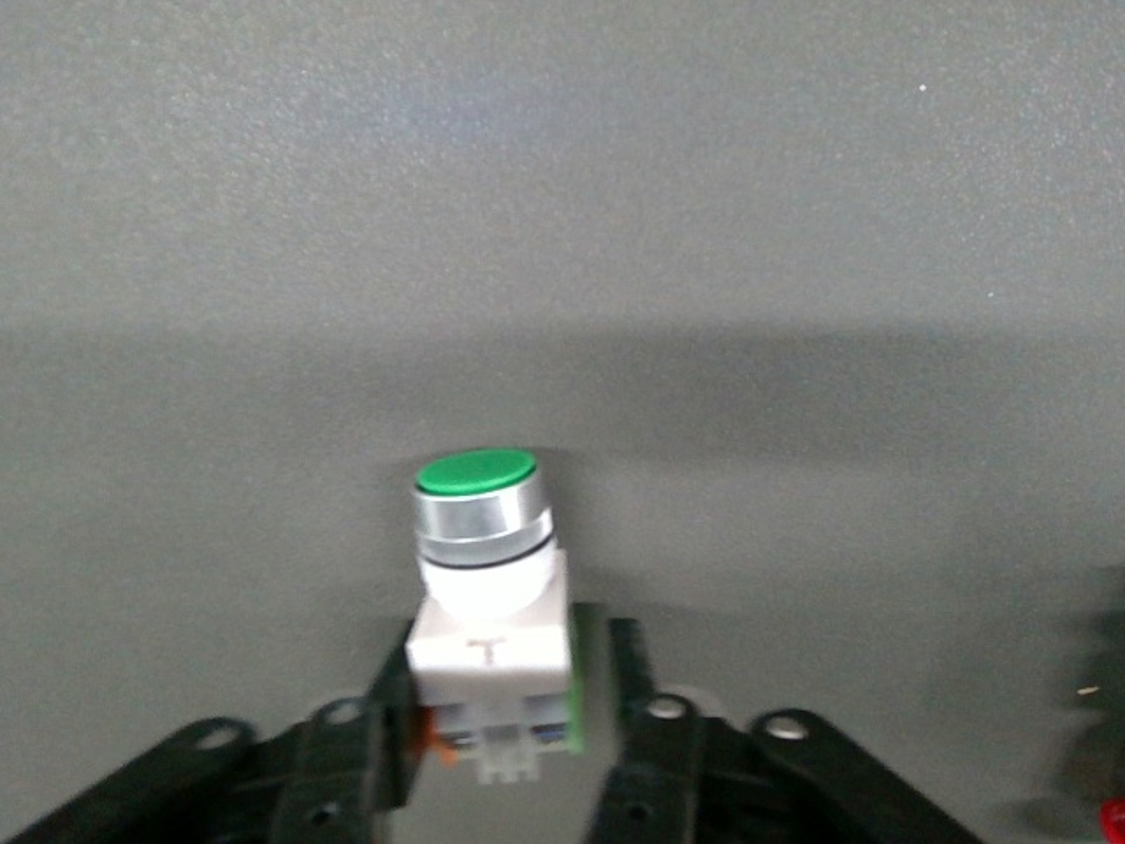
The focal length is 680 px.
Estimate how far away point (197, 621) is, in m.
0.171
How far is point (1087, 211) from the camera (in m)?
0.143
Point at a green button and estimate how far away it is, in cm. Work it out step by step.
Location: (470, 473)
Edges: (416, 480), (535, 463)
Size in the image = sqrt((535 - 416)**2 + (480 - 463)**2) = 120 px
Physical size ~ 2.5 cm
Distance from the camera = focal length * physical size / size in the image = 680 * 2.5 / 120 = 14.2 cm
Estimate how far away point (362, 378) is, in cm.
15.4
